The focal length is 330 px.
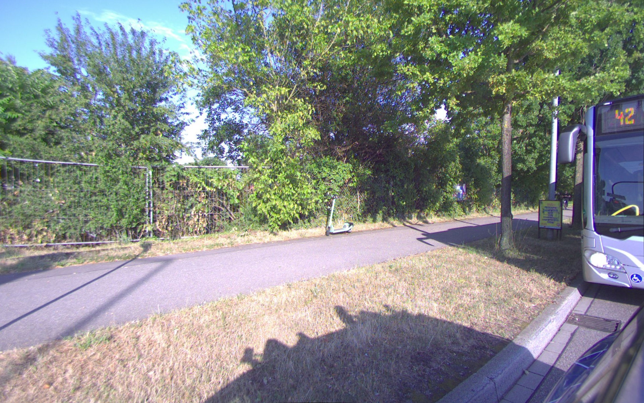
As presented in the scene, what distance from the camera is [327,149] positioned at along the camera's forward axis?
1253cm

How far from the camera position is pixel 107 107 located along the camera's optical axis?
8.07m

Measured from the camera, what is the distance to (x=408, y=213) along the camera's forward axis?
14155 millimetres

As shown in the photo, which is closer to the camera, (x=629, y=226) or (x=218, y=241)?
(x=629, y=226)

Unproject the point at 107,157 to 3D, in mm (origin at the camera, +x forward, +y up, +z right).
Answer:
(7927, 918, -5008)

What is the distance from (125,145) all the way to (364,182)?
25.3 ft

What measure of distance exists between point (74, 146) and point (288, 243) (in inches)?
205

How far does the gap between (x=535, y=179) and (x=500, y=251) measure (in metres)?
25.2

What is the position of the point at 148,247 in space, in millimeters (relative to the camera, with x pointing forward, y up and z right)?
(6751, -977, -3423)

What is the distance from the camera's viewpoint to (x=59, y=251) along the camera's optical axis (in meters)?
6.93

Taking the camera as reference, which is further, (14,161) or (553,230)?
(553,230)

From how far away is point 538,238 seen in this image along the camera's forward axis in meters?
10.4

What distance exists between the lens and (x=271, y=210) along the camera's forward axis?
874 centimetres

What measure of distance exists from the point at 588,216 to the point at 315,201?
6.75 meters

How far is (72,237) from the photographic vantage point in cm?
814

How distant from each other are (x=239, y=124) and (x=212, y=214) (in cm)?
306

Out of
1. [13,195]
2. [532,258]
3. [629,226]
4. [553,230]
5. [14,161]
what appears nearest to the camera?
[629,226]

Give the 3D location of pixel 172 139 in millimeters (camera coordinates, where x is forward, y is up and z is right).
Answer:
(9464, 1585, -4117)

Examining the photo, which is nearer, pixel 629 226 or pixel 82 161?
pixel 629 226

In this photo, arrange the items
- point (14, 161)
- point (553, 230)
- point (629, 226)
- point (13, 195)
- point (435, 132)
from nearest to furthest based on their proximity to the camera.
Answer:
point (629, 226) < point (14, 161) < point (13, 195) < point (553, 230) < point (435, 132)

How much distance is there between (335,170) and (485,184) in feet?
42.4

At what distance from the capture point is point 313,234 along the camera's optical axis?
937 cm

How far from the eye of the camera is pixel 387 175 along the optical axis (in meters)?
13.2
